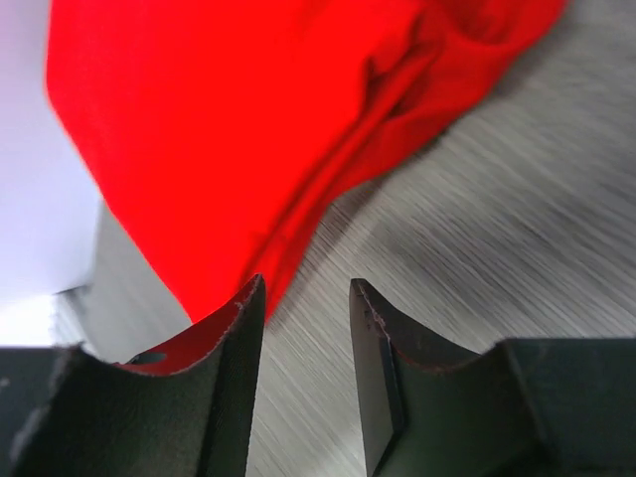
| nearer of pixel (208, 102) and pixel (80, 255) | Pixel (208, 102) |
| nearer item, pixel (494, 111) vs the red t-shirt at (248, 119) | Pixel (494, 111) |
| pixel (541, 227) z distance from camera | 4.9 inches |
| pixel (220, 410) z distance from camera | 3.0 inches |
